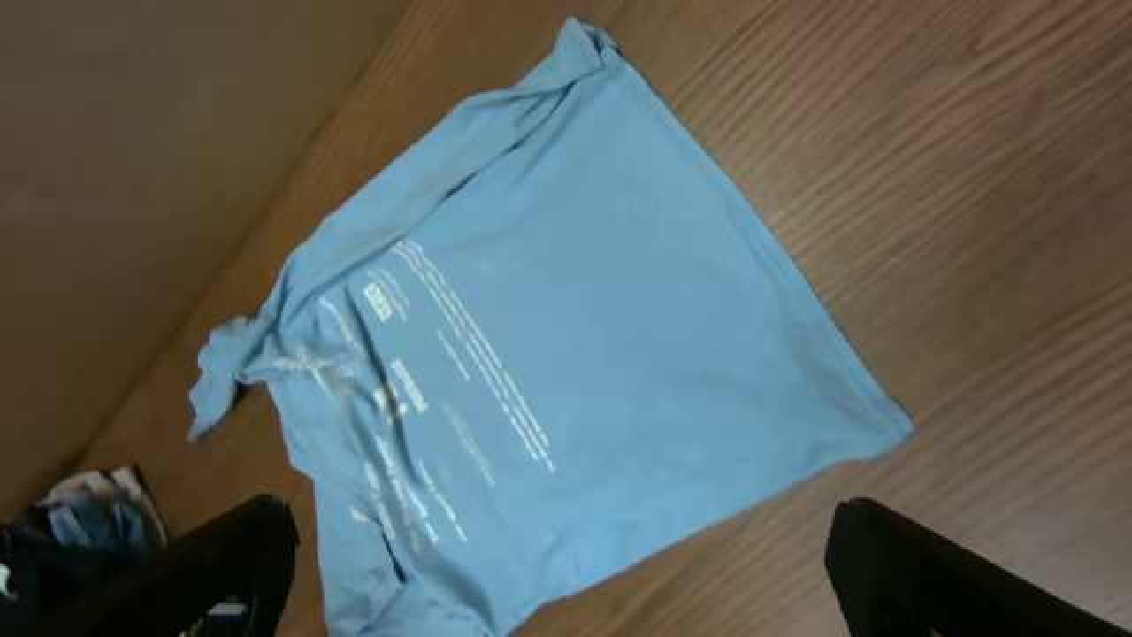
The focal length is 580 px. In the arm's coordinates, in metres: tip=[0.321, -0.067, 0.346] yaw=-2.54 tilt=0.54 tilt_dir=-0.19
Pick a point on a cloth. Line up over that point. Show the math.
Cloth: pixel (543, 347)
Spot straight below the gripper: (753, 341)
Error right in the picture ≈ -0.172 m
Error up in the picture ≈ -0.013 m
Picture right, in the arm's axes = (cos(yaw), sin(yaw)) = (cos(-2.54), sin(-2.54)) = (-0.824, -0.566)
Picture up, in the arm's axes = (-sin(yaw), cos(yaw)) = (0.566, -0.824)
Move = error right · picture right + error up · picture up = -0.172 · (-0.824, -0.566) + (-0.013) · (0.566, -0.824) = (0.134, 0.108) m
New position = tip + move = (0.321, -0.067) + (0.134, 0.108) = (0.455, 0.041) m
Distance to move = √(0.134² + 0.108²) = 0.172 m
Already lined up (within 0.02 m)? 0.172 ≥ 0.02, so no
